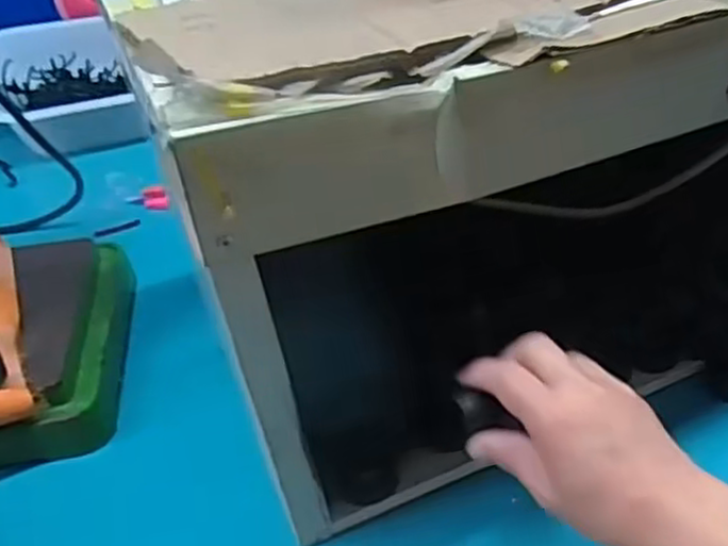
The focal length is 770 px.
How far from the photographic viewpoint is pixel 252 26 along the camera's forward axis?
0.395m

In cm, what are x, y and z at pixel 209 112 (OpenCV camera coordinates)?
(-6.0, -6.5, 33.8)

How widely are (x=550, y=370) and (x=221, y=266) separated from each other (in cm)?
16.8

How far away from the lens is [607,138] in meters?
0.392

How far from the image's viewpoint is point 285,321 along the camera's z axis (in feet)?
1.537

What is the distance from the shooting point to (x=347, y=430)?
0.489m

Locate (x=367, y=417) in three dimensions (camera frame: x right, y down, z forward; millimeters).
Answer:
(5, 92, 494)

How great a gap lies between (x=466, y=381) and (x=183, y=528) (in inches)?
10.04

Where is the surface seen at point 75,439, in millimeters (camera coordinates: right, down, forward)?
(-195, 117, 584)

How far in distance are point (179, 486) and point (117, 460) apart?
0.046 meters

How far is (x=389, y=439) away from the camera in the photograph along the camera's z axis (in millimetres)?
499

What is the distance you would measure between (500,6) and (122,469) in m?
0.407

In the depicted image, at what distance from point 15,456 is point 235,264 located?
30.1cm

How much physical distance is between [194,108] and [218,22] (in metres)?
0.085

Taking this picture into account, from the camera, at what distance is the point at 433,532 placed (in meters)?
0.477

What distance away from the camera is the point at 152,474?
1.914 feet

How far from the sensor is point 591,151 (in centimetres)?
39.3

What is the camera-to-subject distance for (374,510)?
0.494 metres
